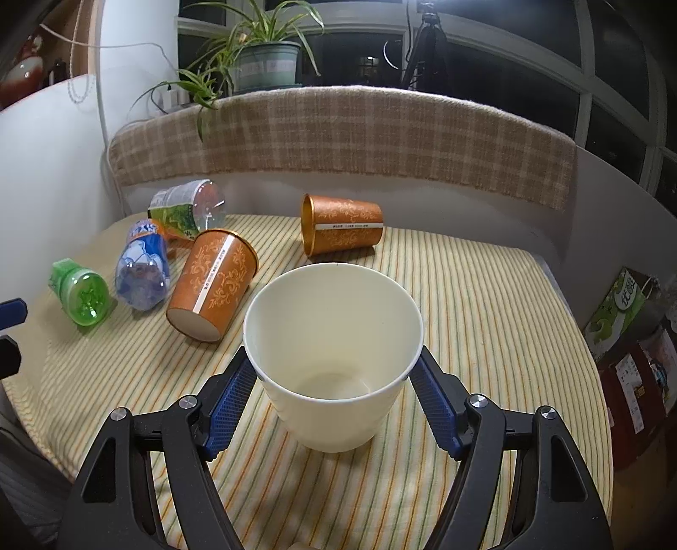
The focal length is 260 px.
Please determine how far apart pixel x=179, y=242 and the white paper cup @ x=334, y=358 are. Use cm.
Around 29.5 cm
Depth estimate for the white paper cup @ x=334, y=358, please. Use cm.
Around 16.0 cm
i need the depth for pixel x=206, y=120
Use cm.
Around 33.2 cm
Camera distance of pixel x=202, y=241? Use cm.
Around 20.8 cm
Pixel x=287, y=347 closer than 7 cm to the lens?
No
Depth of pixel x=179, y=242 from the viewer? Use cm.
Around 32.4 cm
